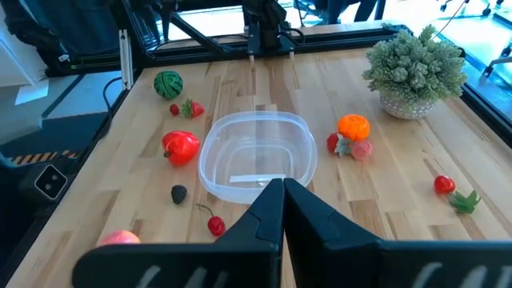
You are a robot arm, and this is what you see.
Along where the gripper points, the separation between its tips and the dark berry seen at [178, 193] is 24.2 cm.
The left/right gap between the gripper fingers and the cherry seen at [216, 226] measures 7.1 cm left.
To line the gripper up with the dark berry seen at [178, 193] in its own frame, it must move 14.8 cm down.
The photo places the cherry seen at [216, 226] at a depth of 34.5 cm.
The arm's lateral step to align the jaws with the dark berry seen at [178, 193] is 13.6 cm left.
Aligning the fingers with the cherry seen at [216, 226], as seen in the wrist camera, takes a vertical move of 16.6 cm down.
